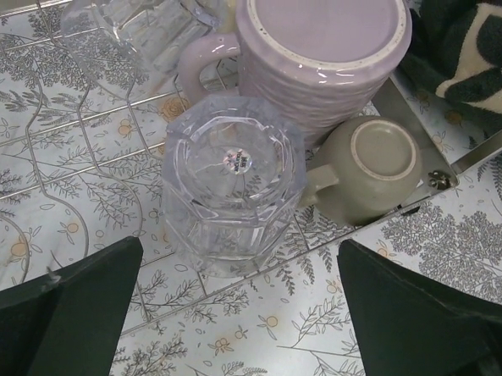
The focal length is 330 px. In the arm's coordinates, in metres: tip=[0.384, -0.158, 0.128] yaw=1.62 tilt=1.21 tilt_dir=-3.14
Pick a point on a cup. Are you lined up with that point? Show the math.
Cup: pixel (365, 169)
Spot straight below the gripper: (232, 255)
Offset right in the picture ≈ 0.076 m
Offset up in the picture ≈ 0.049 m
Picture right, in the arm's axes = (cos(yaw), sin(yaw)) = (cos(1.62), sin(1.62)) = (-0.049, 0.999)
Picture up, in the arm's axes = (-sin(yaw), cos(yaw)) = (-0.999, -0.049)
Move = offset right × picture right + offset up × picture up = 0.076 × (-0.049, 0.999) + 0.049 × (-0.999, -0.049) = (-0.053, 0.074) m
Target = tip + move = (0.384, -0.158) + (-0.053, 0.074) = (0.331, -0.084) m
Length of the move = √((-0.053)² + 0.074²) = 0.091 m
Lined up (within 0.02 m)? 0.091 ≥ 0.02, so no
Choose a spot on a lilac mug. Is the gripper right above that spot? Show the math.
Lilac mug: pixel (316, 57)
Spot straight below the gripper: (232, 255)
Offset right in the picture ≈ 0.040 m
Offset up in the picture ≈ 0.098 m
Picture right, in the arm's axes = (cos(yaw), sin(yaw)) = (cos(1.62), sin(1.62)) = (-0.049, 0.999)
Picture up, in the arm's axes = (-sin(yaw), cos(yaw)) = (-0.999, -0.049)
Move = offset right × picture right + offset up × picture up = 0.040 × (-0.049, 0.999) + 0.098 × (-0.999, -0.049) = (-0.100, 0.035) m
Target = tip + move = (0.384, -0.158) + (-0.100, 0.035) = (0.284, -0.123) m
Length of the move = √((-0.100)² + 0.035²) = 0.106 m
Lined up (within 0.02 m)? 0.106 ≥ 0.02, so no
